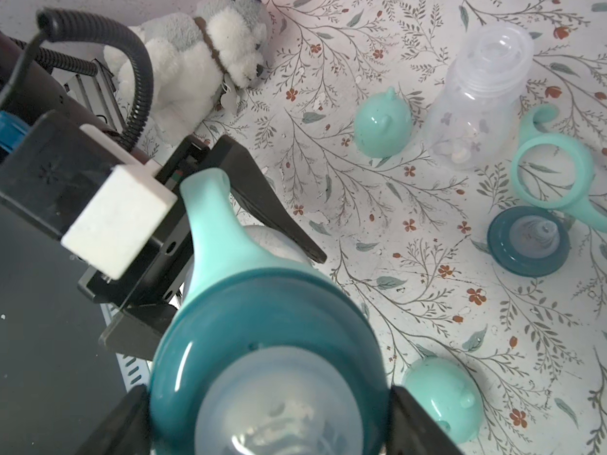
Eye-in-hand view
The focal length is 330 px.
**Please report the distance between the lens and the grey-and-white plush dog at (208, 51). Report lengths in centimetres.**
Approximately 42.0 centimetres

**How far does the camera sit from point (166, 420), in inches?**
Approximately 3.0 inches

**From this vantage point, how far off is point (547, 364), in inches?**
Approximately 13.2 inches

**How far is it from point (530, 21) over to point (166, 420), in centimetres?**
Approximately 53.9 centimetres

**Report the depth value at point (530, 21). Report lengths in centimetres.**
Approximately 42.4 centimetres

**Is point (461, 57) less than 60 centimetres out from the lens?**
Yes

